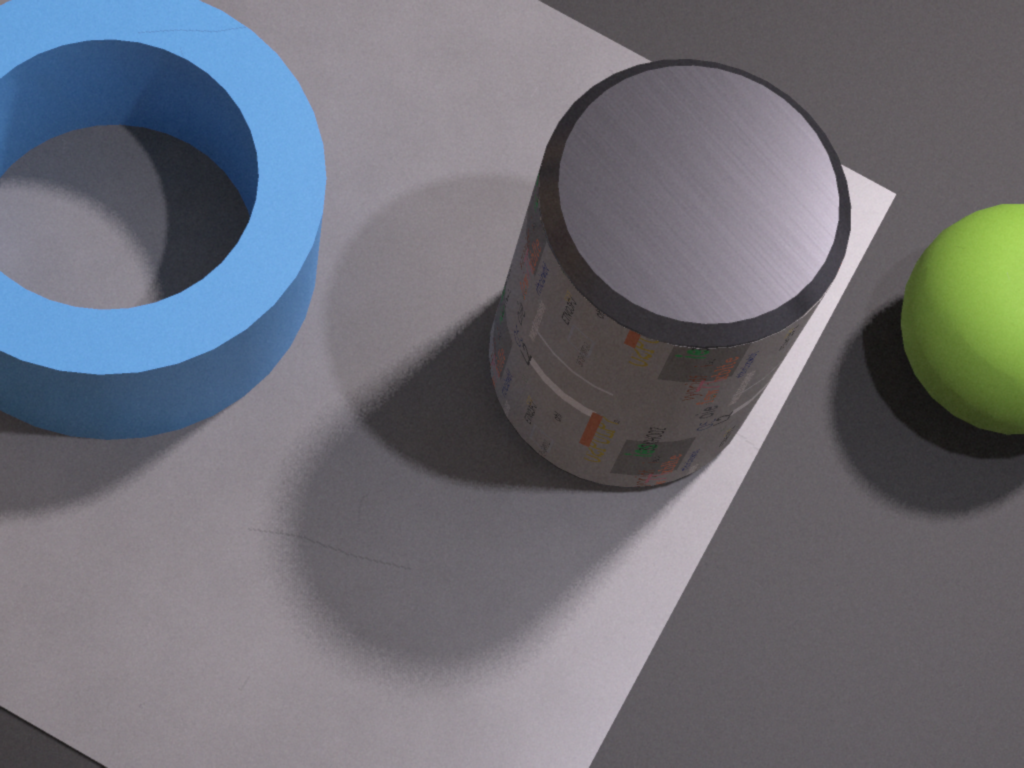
<question>Point (776, 365) — depth?</question>
<answer>About 56.3 centimetres</answer>
<question>What is the Euclidean distance between point (776, 365) and the can near (664, 269)?</question>
<answer>About 5.6 centimetres</answer>
<question>Distance from camera to the can near (664, 269): does it exceed 100 centimetres? Reply YES or NO.</question>
<answer>NO</answer>
<question>how far away is point (630, 442) from the camera in this shot</question>
<answer>About 58.2 centimetres</answer>
<question>Please compute the straight-line distance between point (397, 193) and point (630, 442).</question>
<answer>About 11.0 centimetres</answer>
